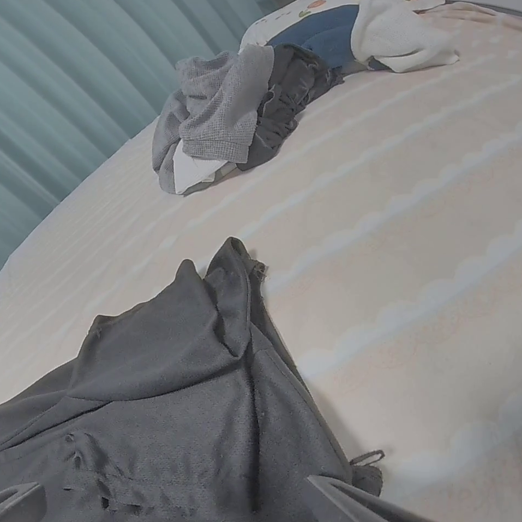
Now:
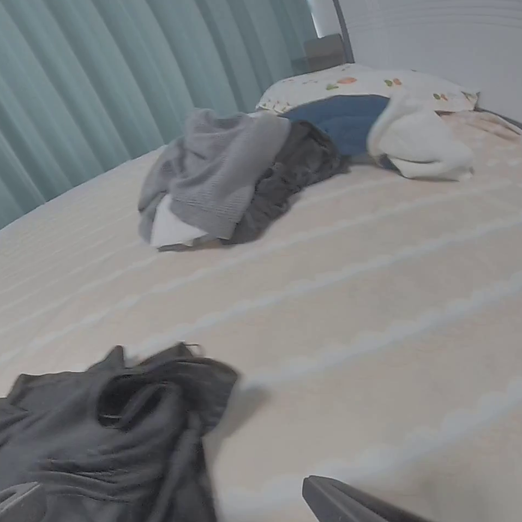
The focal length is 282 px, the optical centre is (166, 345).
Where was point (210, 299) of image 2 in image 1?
[244, 214]
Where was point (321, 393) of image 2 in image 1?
[369, 253]
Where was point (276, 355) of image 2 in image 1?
[318, 237]
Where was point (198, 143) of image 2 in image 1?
[195, 86]
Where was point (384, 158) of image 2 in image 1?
[372, 60]
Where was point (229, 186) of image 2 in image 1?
[235, 114]
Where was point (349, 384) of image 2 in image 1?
[393, 239]
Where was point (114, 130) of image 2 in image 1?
[108, 116]
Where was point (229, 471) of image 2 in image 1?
[302, 339]
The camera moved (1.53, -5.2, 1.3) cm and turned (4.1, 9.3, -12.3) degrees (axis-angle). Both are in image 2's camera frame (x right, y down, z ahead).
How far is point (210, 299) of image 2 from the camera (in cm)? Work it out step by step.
Same point in image 1: (244, 214)
Lens distortion: too large to triangulate
Depth by eye ~ 26.7 cm
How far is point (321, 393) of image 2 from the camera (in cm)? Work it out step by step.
Same point in image 1: (369, 253)
Lens distortion: too large to triangulate
Depth by eye ~ 16.6 cm
